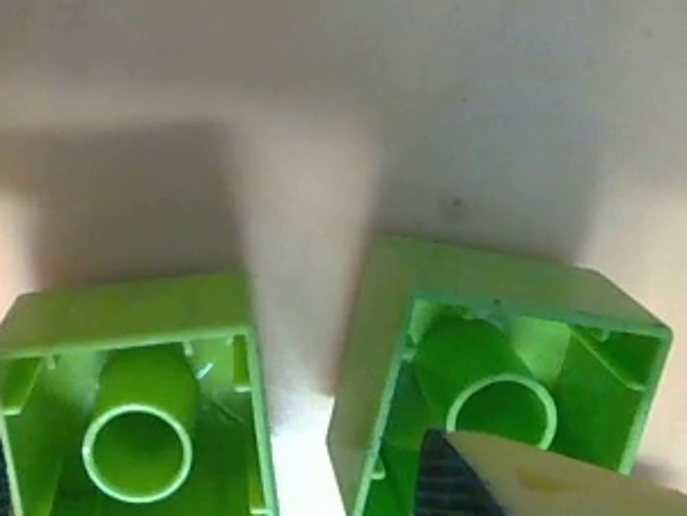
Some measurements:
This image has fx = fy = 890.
**Question:** Who's farther from the camera here, the surface at column 498, row 478 or the surface at column 282, row 86? Reply in plain English.
**Answer:** The surface at column 282, row 86 lies farther out.

**Question:** Tell me the distance between the camera and the surface at column 351, row 81. (Unit: cm) A rough figure will do. Reply in plain English.
**Answer:** Roughly 12 centimeters.

**Question:** Say the depth of the surface at column 598, row 280. (Unit: cm) A rough figure will do. Reply in plain English.
**Answer:** I'd estimate 12 centimeters.

**Question:** Distance of the surface at column 381, row 81 from the lens (cm)? A rough figure will do. Reply in plain English.
**Answer:** 12 centimeters, roughly.

**Question:** The surface at column 225, row 150 — depth (cm)? A rough figure will do. Reply in plain English.
**Answer:** The camera is 12 centimeters from the surface at column 225, row 150.

